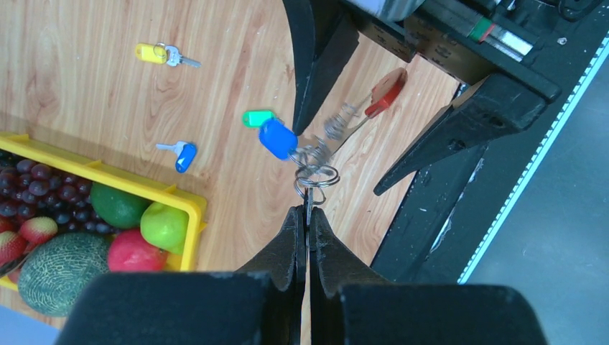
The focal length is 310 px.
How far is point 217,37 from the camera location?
403 millimetres

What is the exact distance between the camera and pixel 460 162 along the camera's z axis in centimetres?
39.8

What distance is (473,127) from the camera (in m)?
0.129

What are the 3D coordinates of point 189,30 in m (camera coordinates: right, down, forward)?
(-0.159, -0.191, 0.406)

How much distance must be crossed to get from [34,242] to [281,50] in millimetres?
432

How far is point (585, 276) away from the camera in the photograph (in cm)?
41.3

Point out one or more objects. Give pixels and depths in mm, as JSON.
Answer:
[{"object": "fruit tray", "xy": [143, 188], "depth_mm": 411}]

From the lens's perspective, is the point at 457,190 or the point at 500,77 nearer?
the point at 500,77

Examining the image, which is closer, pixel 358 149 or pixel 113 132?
pixel 358 149

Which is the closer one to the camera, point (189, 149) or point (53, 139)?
point (189, 149)

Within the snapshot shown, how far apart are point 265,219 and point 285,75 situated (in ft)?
0.680

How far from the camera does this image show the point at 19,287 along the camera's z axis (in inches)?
16.04

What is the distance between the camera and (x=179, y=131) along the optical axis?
446mm

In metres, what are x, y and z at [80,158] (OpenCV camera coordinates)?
(-0.348, -0.026, 0.467)

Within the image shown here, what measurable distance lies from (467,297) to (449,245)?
441mm

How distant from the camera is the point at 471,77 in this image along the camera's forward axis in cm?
13.4

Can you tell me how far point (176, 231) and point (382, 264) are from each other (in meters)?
0.294

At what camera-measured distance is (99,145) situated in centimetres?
47.1
